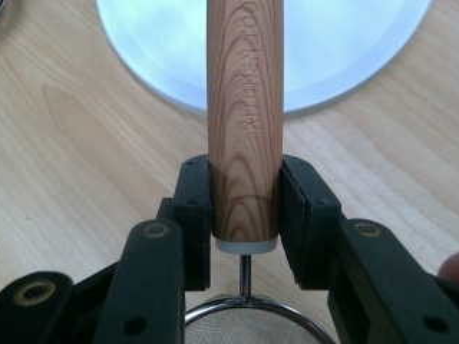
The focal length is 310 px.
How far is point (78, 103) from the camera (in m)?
0.201
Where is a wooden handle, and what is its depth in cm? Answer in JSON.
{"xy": [244, 22], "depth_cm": 8.8}
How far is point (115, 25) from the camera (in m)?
0.193
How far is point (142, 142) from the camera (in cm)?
19.2
